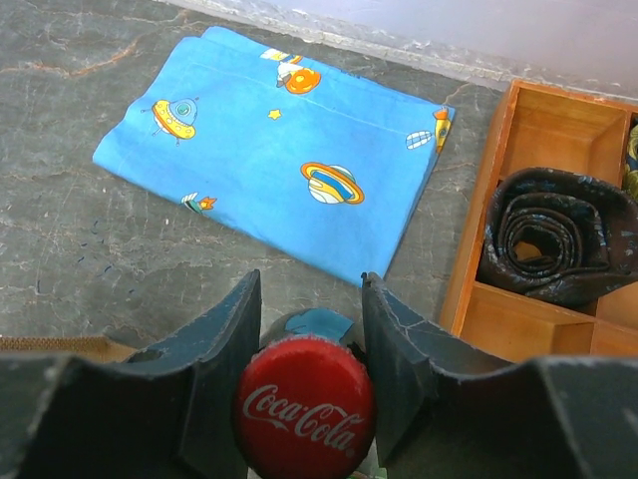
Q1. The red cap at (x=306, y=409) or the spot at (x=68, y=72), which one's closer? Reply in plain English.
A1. The red cap at (x=306, y=409) is nearer.

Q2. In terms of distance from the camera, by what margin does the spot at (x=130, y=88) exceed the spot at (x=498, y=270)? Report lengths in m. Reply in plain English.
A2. Around 0.141 metres, I think.

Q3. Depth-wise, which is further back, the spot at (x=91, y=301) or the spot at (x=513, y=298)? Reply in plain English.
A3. Farther: the spot at (x=91, y=301)

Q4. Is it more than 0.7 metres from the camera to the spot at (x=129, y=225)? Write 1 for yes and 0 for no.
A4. 0

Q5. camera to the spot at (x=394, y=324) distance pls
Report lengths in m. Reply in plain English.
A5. It's roughly 0.094 metres from the lens.

